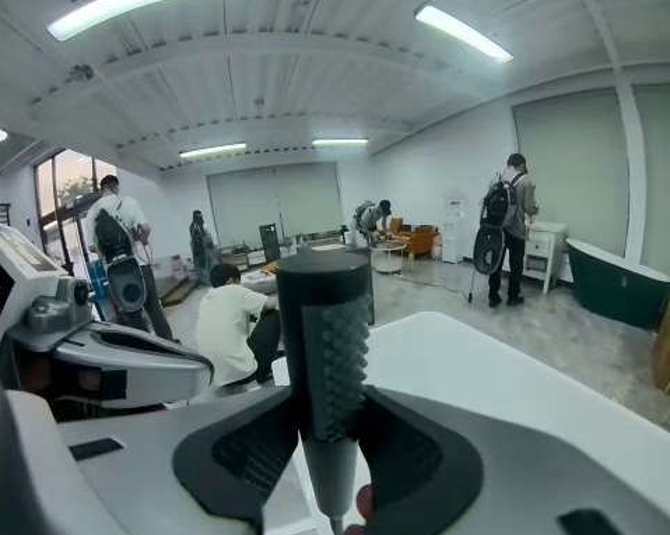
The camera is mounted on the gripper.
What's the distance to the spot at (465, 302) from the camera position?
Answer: 214.2cm.
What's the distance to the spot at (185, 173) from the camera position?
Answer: 450.7cm.
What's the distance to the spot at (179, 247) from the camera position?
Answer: 477.4cm.
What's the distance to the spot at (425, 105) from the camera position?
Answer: 313.9cm.
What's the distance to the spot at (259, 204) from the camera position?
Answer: 523.3cm.
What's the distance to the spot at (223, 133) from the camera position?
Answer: 316.8cm.
